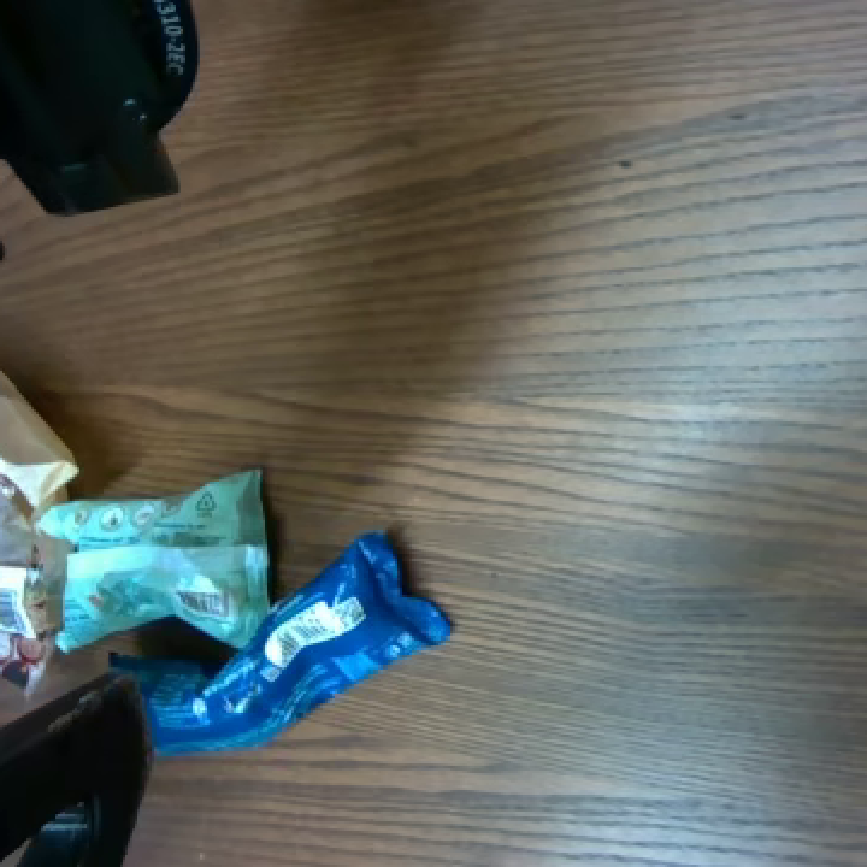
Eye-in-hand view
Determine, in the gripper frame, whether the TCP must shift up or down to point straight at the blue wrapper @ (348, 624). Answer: Down.
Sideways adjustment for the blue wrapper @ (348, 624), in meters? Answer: Left: 0.075 meters.
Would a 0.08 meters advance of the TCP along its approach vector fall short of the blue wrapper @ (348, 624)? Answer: Yes.
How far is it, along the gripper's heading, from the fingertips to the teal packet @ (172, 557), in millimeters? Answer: ~228 millimeters.
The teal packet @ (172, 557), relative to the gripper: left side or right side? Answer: Left.
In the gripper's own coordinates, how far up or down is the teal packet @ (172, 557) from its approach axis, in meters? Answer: Down: 0.131 meters.
